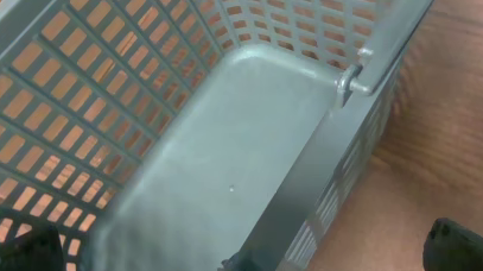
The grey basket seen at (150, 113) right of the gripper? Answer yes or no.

no

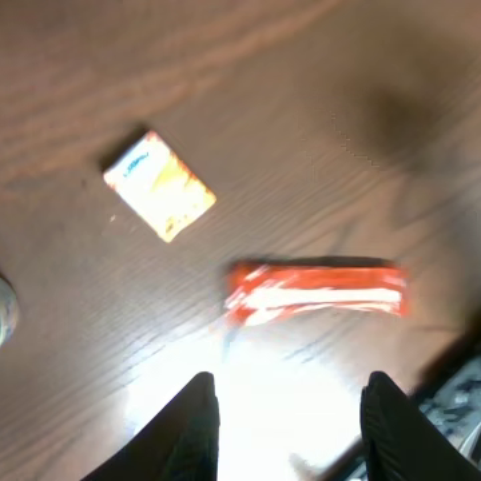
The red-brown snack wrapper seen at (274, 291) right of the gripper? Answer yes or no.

no

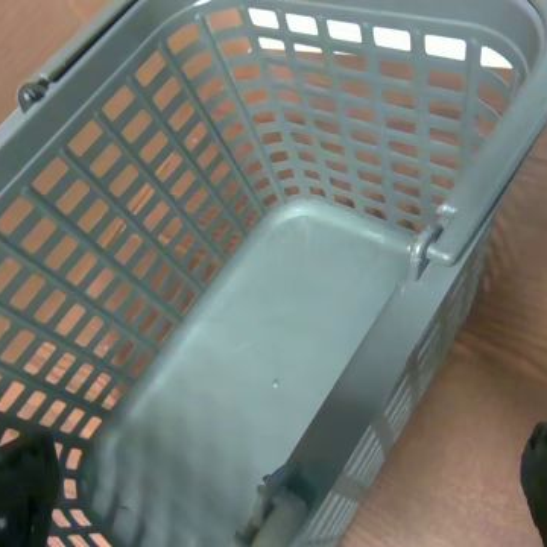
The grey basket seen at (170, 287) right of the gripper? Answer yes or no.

no

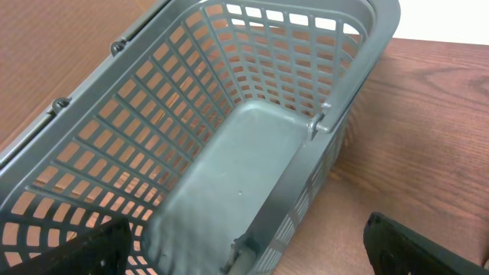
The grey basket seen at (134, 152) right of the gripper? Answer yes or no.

no

